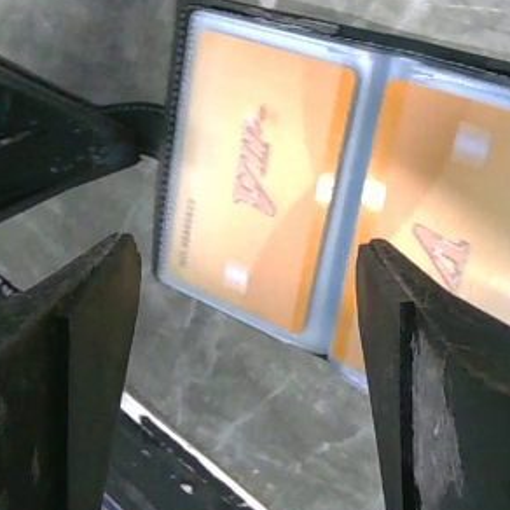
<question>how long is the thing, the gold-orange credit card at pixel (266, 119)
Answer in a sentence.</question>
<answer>Taking its longest dimension, the gold-orange credit card at pixel (266, 119) measures about 8.7 cm.</answer>
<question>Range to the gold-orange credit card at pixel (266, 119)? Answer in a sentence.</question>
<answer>The gold-orange credit card at pixel (266, 119) lies at roughly 20.8 cm from the camera.</answer>
